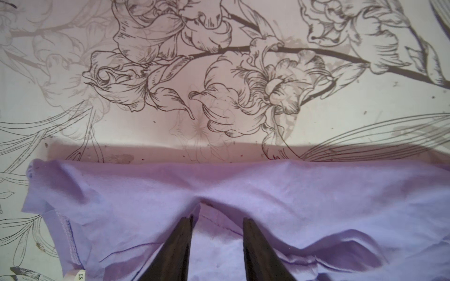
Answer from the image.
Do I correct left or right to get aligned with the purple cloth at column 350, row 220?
Right
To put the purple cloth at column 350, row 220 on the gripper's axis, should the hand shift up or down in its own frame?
Down
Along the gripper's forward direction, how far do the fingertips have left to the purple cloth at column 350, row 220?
26 mm
